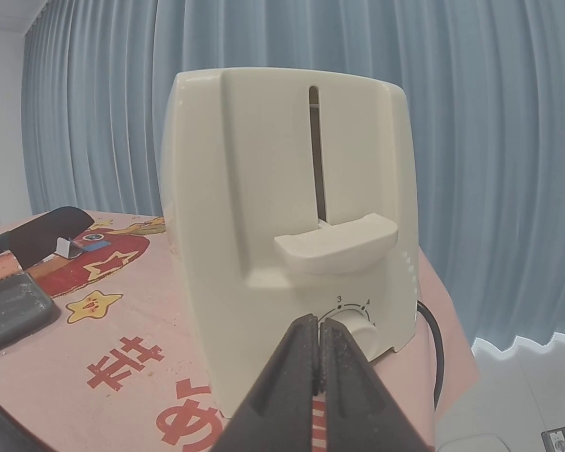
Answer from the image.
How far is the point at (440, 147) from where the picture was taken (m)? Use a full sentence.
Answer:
The camera is separated from the point at (440, 147) by 0.699 m.
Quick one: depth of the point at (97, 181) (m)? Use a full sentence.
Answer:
Relative to the camera, the point at (97, 181) sits at a depth of 1.488 m.
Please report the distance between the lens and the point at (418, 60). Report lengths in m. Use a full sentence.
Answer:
The distance between the lens and the point at (418, 60) is 0.635 m.
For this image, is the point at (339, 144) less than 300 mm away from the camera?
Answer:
yes
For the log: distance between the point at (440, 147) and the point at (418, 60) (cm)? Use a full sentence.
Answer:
Measured point to point, the point at (440, 147) and the point at (418, 60) are 31.0 cm apart.
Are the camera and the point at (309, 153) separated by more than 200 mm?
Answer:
no
